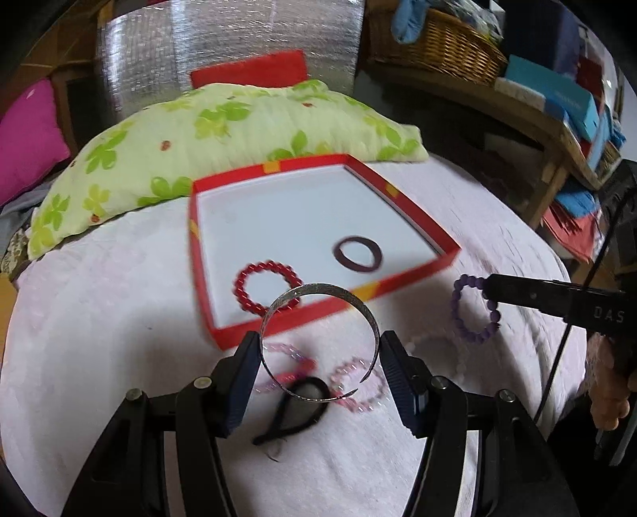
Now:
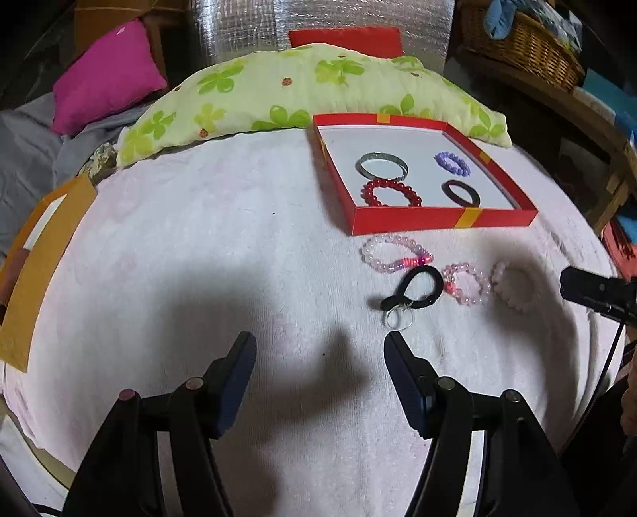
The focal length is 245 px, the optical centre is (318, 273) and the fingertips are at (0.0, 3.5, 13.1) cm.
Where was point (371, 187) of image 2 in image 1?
[243, 279]
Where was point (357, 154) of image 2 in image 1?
[235, 227]
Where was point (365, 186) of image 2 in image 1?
[237, 277]
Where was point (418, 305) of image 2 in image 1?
[300, 429]
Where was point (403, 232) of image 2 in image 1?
[280, 333]
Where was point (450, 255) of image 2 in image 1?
[341, 350]
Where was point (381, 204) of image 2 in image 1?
[252, 305]
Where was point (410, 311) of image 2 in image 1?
[291, 435]
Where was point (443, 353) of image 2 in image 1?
[337, 471]
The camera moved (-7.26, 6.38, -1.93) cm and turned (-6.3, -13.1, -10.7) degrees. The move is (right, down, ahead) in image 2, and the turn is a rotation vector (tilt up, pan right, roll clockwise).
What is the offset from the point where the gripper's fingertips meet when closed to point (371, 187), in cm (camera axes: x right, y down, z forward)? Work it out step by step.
In image 1: (243, 279)
Lens distortion: too large to triangulate
Depth ≈ 24.5 cm
Right of the camera ≈ 5.7 cm
Down from the camera ≈ -9.1 cm
From the fingertips = (right, down, depth) - fingertips = (5.7, -9.1, 24.5) - (0.0, 3.5, 13.1) = (5.7, -12.6, 11.4) cm
Between the fingers? no
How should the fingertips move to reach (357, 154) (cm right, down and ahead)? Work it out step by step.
In image 1: (235, 227)
Lens distortion: too large to triangulate
Depth ≈ 29.9 cm
Right of the camera ≈ 5.3 cm
Down from the camera ≈ -15.9 cm
From the fingertips = (right, down, depth) - fingertips = (5.3, -15.9, 29.9) - (0.0, 3.5, 13.1) = (5.3, -19.4, 16.8) cm
Between the fingers? no
